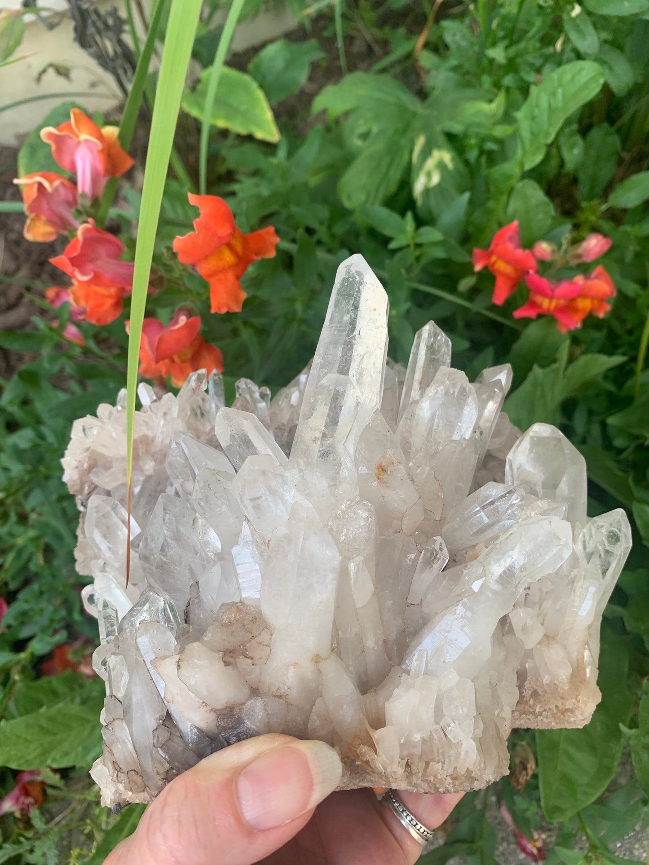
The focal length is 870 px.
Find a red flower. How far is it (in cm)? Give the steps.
Pixel: (222, 251)
Opposite edges: (206, 195), (240, 310)
Size in the image = √((240 − 206)² + (310 − 195)²) = 120 px
Physical size ≈ 3.7 cm
Distance = focal length × physical size ÷ size in the image = 870 × 3.7 ÷ 120 = 26.8 cm
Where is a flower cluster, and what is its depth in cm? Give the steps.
Pixel: (108, 251)
Opposite edges: (41, 137), (222, 355)
Size in the image = √((222 − 41)² + (355 − 137)²) = 283 px
Physical size ≈ 9.1 cm
Distance = focal length × physical size ÷ size in the image = 870 × 9.1 ÷ 283 = 28.0 cm
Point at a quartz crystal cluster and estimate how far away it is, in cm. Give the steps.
Pixel: (340, 567)
Opposite edges: (81, 571), (625, 554)
Size in the image = √((625 − 81)² + (571 − 554)²) = 544 px
Physical size ≈ 12.9 cm
Distance = focal length × physical size ÷ size in the image = 870 × 12.9 ÷ 544 = 20.6 cm
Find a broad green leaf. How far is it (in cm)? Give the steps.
Pixel: (590, 744)
Opposite edges: (552, 822), (626, 638)
Size in the image = √((626 − 552)² + (822 − 638)²) = 198 px
Physical size ≈ 6.5 cm
Distance = focal length × physical size ÷ size in the image = 870 × 6.5 ÷ 198 = 28.6 cm
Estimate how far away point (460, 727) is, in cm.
18.8
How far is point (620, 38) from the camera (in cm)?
34.3
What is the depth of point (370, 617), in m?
0.20
